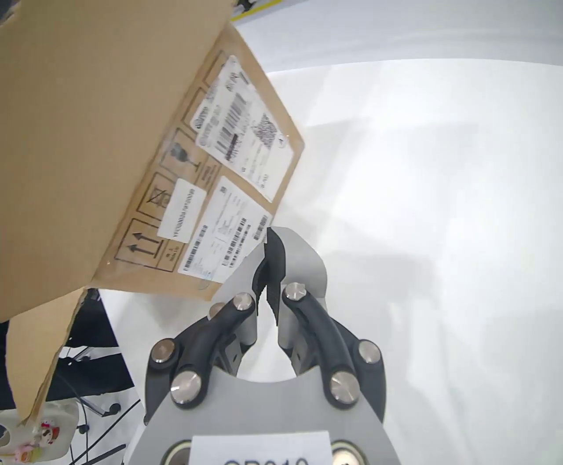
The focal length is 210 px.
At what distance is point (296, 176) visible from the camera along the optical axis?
28.4cm

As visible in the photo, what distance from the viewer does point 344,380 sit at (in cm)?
5.6

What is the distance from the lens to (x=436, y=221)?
0.609 ft

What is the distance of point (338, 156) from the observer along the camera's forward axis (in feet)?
0.852

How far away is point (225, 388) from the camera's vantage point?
0.058m

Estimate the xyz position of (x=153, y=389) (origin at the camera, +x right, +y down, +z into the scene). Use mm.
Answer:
(-36, 45, 60)

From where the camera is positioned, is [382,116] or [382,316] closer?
[382,316]

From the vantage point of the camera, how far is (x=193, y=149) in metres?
0.174

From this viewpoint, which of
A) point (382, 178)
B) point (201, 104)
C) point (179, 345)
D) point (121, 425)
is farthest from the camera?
point (121, 425)

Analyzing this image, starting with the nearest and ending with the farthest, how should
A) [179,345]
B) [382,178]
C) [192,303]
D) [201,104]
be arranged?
[179,345] < [201,104] < [382,178] < [192,303]

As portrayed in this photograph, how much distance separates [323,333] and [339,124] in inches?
10.82

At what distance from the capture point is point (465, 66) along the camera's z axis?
0.208 meters

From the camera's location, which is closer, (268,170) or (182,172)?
(182,172)

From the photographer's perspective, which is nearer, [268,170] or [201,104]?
[201,104]

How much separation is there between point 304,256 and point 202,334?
5.1 cm

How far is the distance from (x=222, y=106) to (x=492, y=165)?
241 millimetres

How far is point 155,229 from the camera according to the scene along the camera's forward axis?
0.172m

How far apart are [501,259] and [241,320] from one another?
20.1 centimetres

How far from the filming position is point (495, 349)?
0.142 metres

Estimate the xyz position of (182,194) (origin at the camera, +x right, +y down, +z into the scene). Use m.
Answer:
(-0.082, -0.031, 0.180)

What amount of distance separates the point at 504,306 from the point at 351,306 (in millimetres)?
113

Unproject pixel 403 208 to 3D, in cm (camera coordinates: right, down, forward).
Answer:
(12.0, -2.2, 20.3)

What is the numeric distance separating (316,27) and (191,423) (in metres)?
2.124
